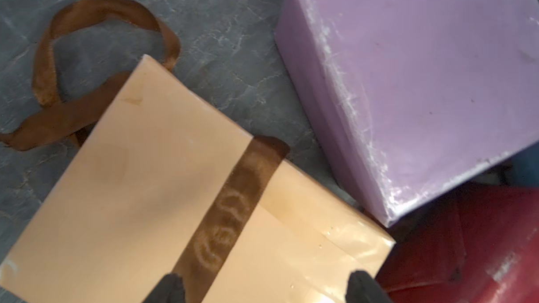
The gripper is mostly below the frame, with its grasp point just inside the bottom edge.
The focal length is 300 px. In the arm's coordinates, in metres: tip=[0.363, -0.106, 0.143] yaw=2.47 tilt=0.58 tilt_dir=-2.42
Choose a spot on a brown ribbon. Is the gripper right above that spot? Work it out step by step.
Brown ribbon: at (63, 120)
Going straight down, the gripper lands at: (246, 236)
Error right in the picture: about -0.117 m
Error up in the picture: about 0.060 m
Picture right, in the arm's axes = (cos(yaw), sin(yaw)) = (cos(2.47), sin(2.47)) = (-0.783, 0.622)
Picture up, in the arm's axes = (-sin(yaw), cos(yaw)) = (-0.622, -0.783)
Move = error right * picture right + error up * picture up = -0.117 * (-0.783, 0.622) + 0.060 * (-0.622, -0.783) = (0.054, -0.120) m
New position = tip + move = (0.363, -0.106) + (0.054, -0.120) = (0.417, -0.226) m
Length of the move = sqrt(0.054^2 + (-0.120)^2) = 0.132 m
Lined up (within 0.02 m)? 0.132 >= 0.02, so no
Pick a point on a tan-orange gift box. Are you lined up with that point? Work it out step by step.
Tan-orange gift box: at (110, 229)
Going straight down, the gripper lands at: (246, 236)
Error right in the picture: about -0.069 m
Error up in the picture: about 0.005 m
Picture right, in the arm's axes = (cos(yaw), sin(yaw)) = (cos(2.47), sin(2.47)) = (-0.783, 0.622)
Picture up, in the arm's axes = (-sin(yaw), cos(yaw)) = (-0.622, -0.783)
Move = error right * picture right + error up * picture up = -0.069 * (-0.783, 0.622) + 0.005 * (-0.622, -0.783) = (0.051, -0.047) m
New position = tip + move = (0.363, -0.106) + (0.051, -0.047) = (0.414, -0.153) m
Length of the move = sqrt(0.051^2 + (-0.047)^2) = 0.069 m
Lined up (within 0.02 m)? 0.069 >= 0.02, so no
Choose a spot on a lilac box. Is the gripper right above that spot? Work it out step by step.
Lilac box: at (417, 44)
Going straight down, the gripper lands at: (246, 236)
Error right in the picture: about 0.089 m
Error up in the picture: about 0.094 m
Picture right, in the arm's axes = (cos(yaw), sin(yaw)) = (cos(2.47), sin(2.47)) = (-0.783, 0.622)
Picture up, in the arm's axes = (-sin(yaw), cos(yaw)) = (-0.622, -0.783)
Move = error right * picture right + error up * picture up = 0.089 * (-0.783, 0.622) + 0.094 * (-0.622, -0.783) = (-0.128, -0.018) m
New position = tip + move = (0.363, -0.106) + (-0.128, -0.018) = (0.235, -0.124) m
Length of the move = sqrt((-0.128)^2 + (-0.018)^2) = 0.129 m
Lined up (within 0.02 m)? 0.129 >= 0.02, so no
